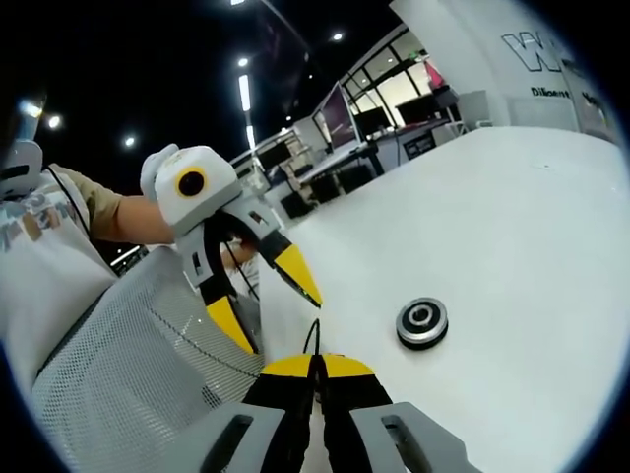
pixel (346, 342) depth from viewpoint: 181 millimetres
depth to pixel (428, 392): 102 millimetres
depth at pixel (362, 243): 318 millimetres
